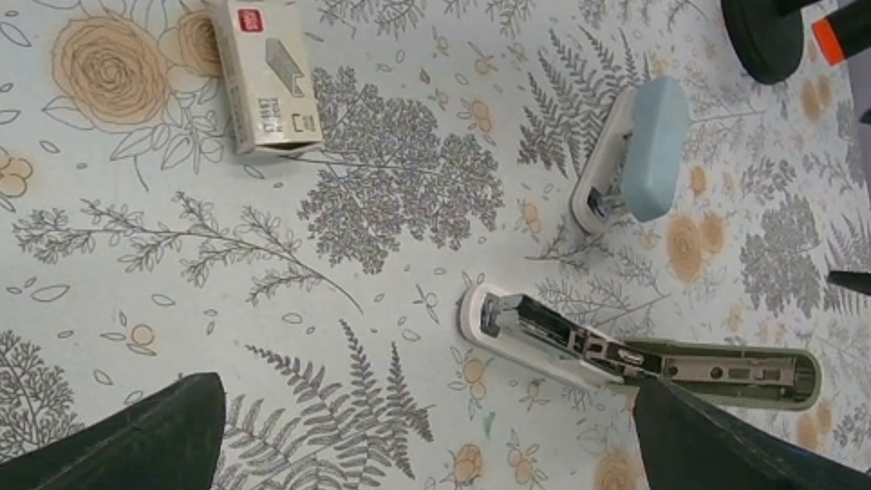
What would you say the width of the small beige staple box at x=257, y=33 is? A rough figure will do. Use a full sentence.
The estimated width of the small beige staple box at x=257, y=33 is 3 cm.
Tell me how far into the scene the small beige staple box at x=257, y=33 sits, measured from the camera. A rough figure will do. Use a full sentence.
The small beige staple box at x=257, y=33 has a depth from the camera of 26 cm.
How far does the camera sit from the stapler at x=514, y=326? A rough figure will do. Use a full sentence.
The stapler at x=514, y=326 has a depth from the camera of 33 cm.
